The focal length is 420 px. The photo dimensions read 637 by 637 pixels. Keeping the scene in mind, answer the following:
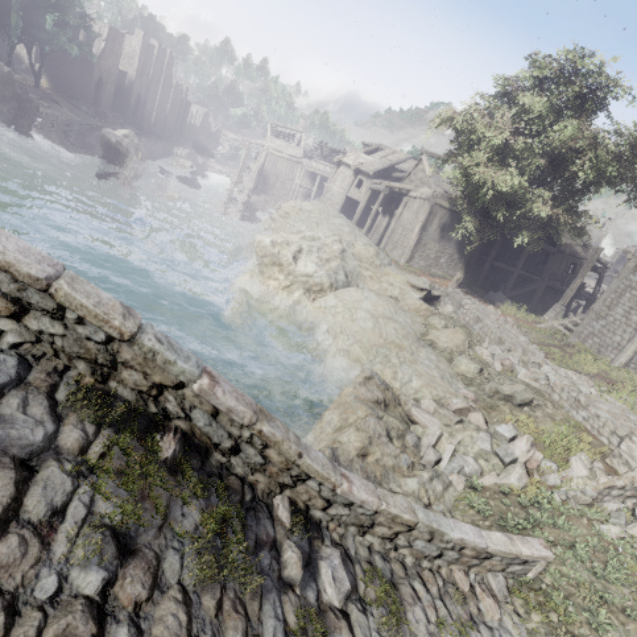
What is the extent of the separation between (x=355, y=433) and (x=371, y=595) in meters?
3.65

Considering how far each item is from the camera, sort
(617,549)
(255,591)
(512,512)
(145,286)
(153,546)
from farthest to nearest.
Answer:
(145,286) > (512,512) > (617,549) > (255,591) > (153,546)

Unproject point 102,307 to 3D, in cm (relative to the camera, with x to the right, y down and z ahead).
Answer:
(-177, -8, 350)

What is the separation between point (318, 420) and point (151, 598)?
7.51 m

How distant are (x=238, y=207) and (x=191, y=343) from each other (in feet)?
105

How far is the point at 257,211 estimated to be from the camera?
40726 millimetres

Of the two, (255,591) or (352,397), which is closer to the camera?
(255,591)

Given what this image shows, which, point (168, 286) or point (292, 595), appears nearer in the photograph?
point (292, 595)

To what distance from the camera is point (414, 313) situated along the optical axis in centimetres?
1728

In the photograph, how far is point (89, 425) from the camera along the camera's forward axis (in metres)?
3.41

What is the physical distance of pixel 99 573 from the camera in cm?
262

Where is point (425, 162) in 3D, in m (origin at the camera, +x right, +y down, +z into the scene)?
(8.32, -12.05, 33.07)

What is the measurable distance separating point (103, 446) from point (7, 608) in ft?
4.23

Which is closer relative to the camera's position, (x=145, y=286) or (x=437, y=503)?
(x=437, y=503)

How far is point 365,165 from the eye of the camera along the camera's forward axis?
43.0 metres

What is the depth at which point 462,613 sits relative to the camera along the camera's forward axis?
553 centimetres

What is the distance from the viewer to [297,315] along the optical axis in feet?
56.0

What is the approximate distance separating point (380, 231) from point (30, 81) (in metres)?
50.6

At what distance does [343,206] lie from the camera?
4457cm

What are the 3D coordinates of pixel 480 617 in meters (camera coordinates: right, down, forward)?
(2.26, 4.16, 5.69)

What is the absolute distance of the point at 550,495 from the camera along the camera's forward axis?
8.40m

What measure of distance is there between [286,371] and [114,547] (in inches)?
468

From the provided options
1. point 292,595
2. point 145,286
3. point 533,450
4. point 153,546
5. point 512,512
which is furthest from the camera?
point 145,286
